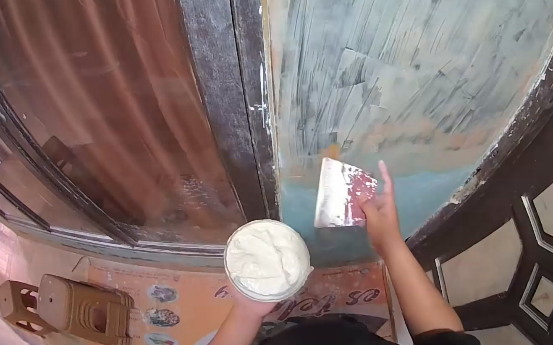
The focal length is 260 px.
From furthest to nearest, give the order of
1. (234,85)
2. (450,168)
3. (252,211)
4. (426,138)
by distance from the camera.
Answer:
(252,211)
(450,168)
(426,138)
(234,85)

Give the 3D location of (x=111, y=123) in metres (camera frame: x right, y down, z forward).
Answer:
(-0.599, -0.160, 0.781)

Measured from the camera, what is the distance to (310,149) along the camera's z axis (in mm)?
498

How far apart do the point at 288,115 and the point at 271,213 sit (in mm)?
388

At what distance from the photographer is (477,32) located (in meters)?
0.259

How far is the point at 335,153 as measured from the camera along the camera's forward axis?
505 mm

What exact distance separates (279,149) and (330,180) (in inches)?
4.54

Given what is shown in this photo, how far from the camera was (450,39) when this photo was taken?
0.923 feet

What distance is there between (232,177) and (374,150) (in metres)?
0.322

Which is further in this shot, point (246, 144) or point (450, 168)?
point (450, 168)

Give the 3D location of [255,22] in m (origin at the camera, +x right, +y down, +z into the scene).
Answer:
(-0.029, -0.187, 0.285)

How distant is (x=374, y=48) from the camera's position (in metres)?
0.310

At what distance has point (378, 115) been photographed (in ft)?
1.374

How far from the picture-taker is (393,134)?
0.464m

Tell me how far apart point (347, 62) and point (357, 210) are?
25.0 cm

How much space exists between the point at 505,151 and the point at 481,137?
8.6 cm

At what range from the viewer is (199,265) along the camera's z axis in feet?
4.185

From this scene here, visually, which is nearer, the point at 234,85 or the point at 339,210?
the point at 234,85

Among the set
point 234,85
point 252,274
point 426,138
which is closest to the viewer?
point 234,85

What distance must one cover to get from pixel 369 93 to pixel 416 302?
0.368 metres

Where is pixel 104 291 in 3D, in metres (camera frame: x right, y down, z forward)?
(-1.004, 0.720, 1.143)

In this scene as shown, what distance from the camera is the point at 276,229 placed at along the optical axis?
18.66 inches
